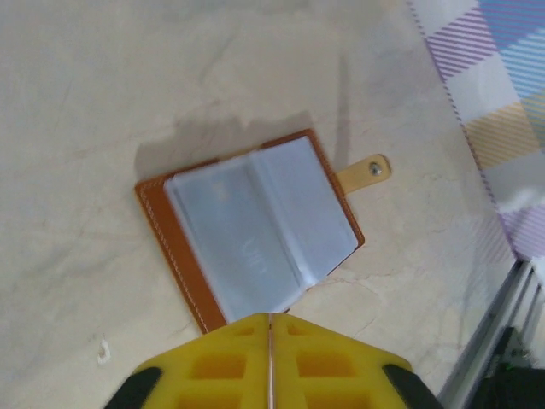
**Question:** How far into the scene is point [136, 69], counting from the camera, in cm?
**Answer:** 19.3 cm

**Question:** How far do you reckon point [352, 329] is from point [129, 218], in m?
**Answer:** 0.175 m

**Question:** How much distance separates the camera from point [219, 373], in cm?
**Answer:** 7.2 cm

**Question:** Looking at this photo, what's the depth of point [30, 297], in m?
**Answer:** 0.131 m

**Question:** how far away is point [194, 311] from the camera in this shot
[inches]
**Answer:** 6.6 in

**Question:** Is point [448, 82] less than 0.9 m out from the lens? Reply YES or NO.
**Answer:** YES

